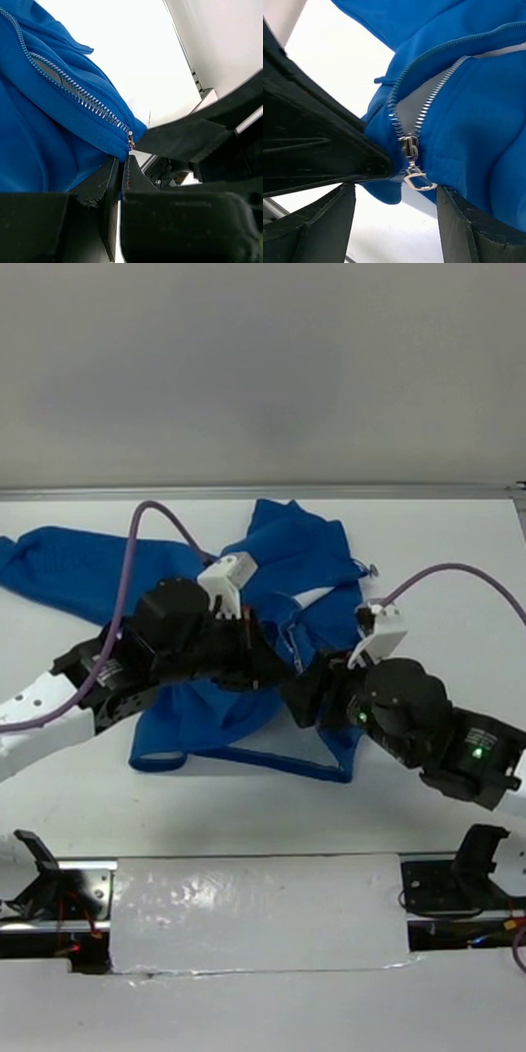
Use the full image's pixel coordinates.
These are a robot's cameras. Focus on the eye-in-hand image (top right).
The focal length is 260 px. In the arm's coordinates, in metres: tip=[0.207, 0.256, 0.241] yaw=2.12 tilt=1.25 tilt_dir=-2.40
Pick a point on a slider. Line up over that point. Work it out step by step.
Slider: pixel (408, 146)
Where the gripper would land: (394, 187)
Gap right in the image ≈ 0.013 m
Gap up in the image ≈ 0.021 m
Image right, in the arm's axes = (cos(yaw), sin(yaw)) = (cos(2.12), sin(2.12)) = (-0.522, 0.853)
Image up, in the arm's axes = (-sin(yaw), cos(yaw)) = (-0.853, -0.522)
Move = gap right · image right + gap up · image up = 0.013 · (-0.522, 0.853) + 0.021 · (-0.853, -0.522) = (-0.025, 0.000) m
Goal = tip + move = (0.207, 0.256) + (-0.025, 0.000) = (0.182, 0.256) m
Length of the move = √((-0.025)² + 0.000²) = 0.025 m
Already lined up (within 0.02 m)? 0.025 ≥ 0.02, so no
